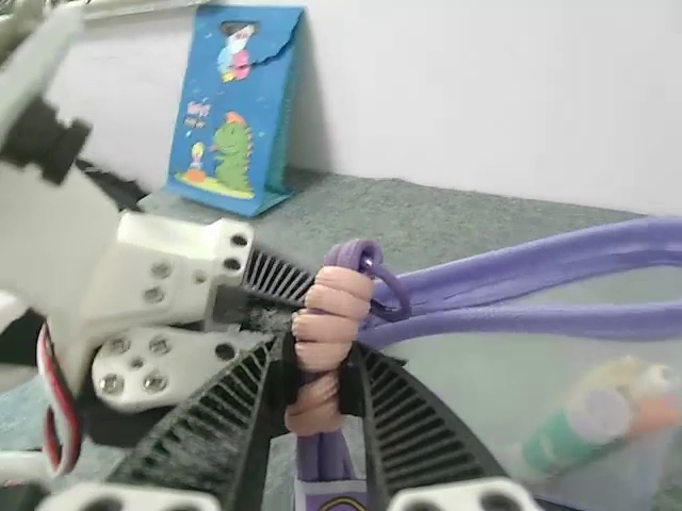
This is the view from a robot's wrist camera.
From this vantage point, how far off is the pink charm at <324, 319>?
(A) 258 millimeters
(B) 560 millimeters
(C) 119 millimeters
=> (C)
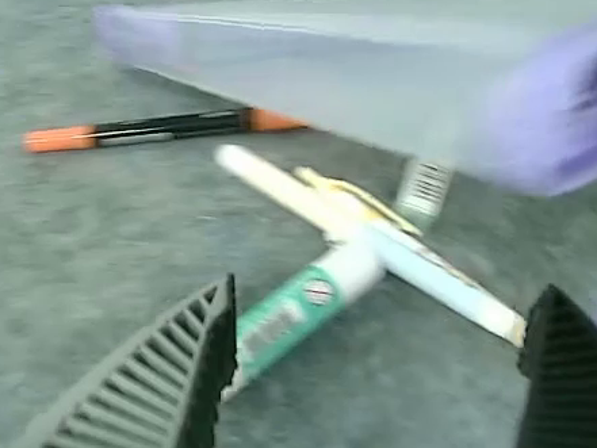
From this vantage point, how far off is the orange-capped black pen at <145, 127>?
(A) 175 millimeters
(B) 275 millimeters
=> (B)
